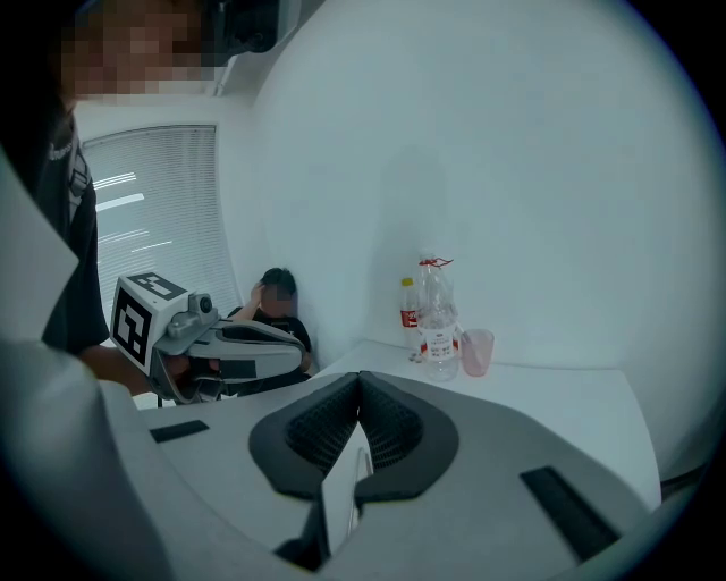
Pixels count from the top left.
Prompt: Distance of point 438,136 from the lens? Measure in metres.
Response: 0.304 metres

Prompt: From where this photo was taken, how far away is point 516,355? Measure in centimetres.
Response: 30.1 centimetres

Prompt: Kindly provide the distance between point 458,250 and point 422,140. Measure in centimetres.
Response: 28.0 centimetres

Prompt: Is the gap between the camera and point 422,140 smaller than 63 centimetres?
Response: Yep

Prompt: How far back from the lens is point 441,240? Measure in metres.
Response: 0.368 metres

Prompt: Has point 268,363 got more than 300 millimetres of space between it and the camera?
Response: Nope

